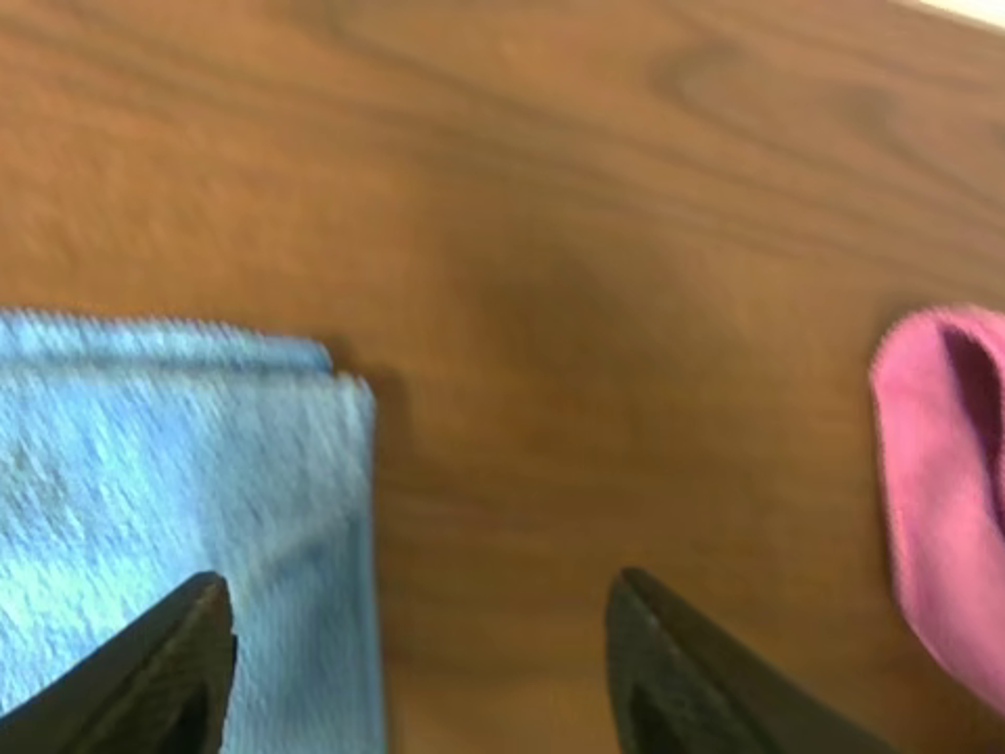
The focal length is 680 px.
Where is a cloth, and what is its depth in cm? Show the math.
Pixel: (976, 369)
Endpoints: (978, 311), (978, 694)
Size in pixels = 694 - 311 = 383 px
Physical size ≈ 11.6 cm
Depth = focal length · physical size / size in pixels = 680 · 11.6 / 383 = 20.6 cm
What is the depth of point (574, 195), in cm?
22.8
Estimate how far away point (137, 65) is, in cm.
20.5
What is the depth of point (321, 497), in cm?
15.9
